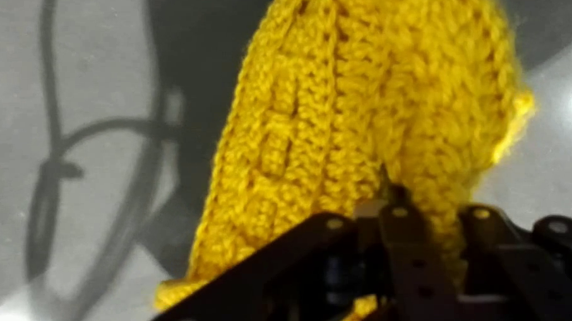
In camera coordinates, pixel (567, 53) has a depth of 0.239m.
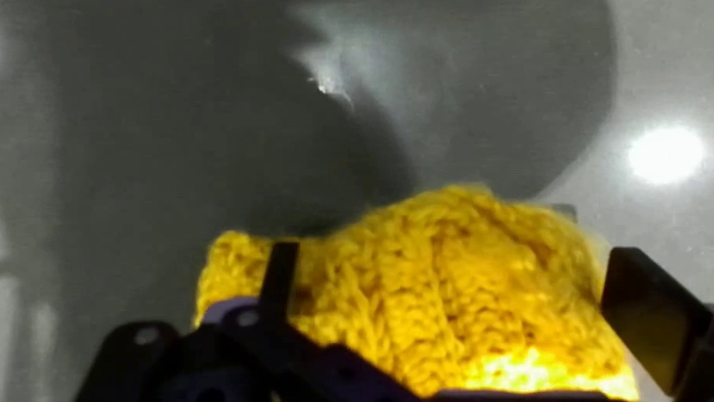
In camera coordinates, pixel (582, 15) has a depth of 0.229m.
